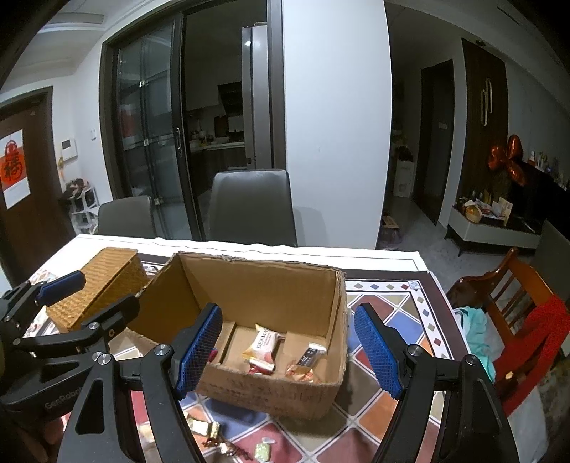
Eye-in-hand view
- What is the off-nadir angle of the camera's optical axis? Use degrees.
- 63 deg
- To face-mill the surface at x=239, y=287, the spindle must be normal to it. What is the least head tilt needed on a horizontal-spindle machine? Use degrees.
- 1 deg
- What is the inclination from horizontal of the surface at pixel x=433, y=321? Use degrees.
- 0 deg
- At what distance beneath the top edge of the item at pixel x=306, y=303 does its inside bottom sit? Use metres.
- 0.143 metres
